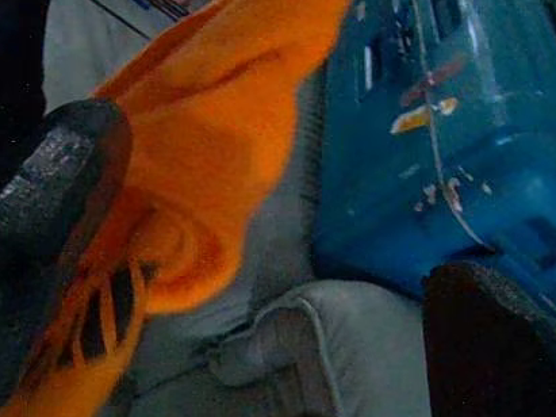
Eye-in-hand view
- What is the Euclidean distance between the surface at <490, 8> and the surface at <321, 259> (centimetres)? Return JSON.
- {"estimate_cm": 28.1}
- How far are the surface at <539, 343> and the surface at <380, 248> from each other (centimetres)? Return JSON.
- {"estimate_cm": 40.8}
- So how far is the surface at <283, 75> from the surface at <252, 370> (centimetres)? Return JSON.
- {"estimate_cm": 42.1}
